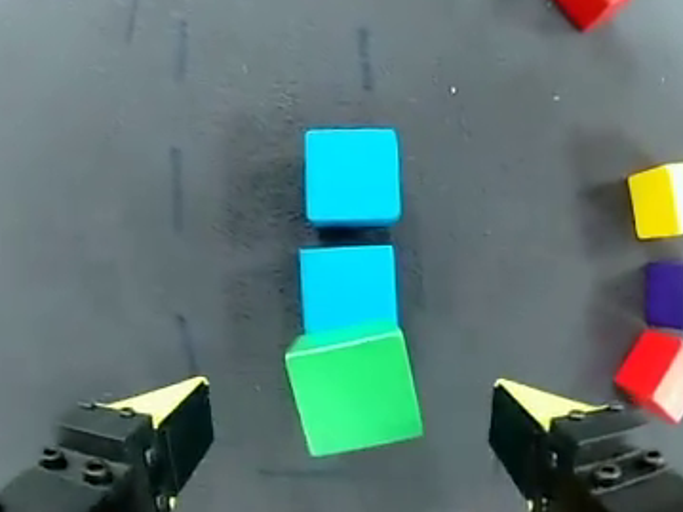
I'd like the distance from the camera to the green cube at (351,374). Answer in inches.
~3.8 in.

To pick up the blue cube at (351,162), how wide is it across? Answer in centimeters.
~2.9 cm.

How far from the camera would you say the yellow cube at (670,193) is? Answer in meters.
~0.128 m.

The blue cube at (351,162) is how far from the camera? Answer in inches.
~5.0 in.

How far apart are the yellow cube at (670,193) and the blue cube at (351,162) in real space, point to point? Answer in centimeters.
~13.5 cm.

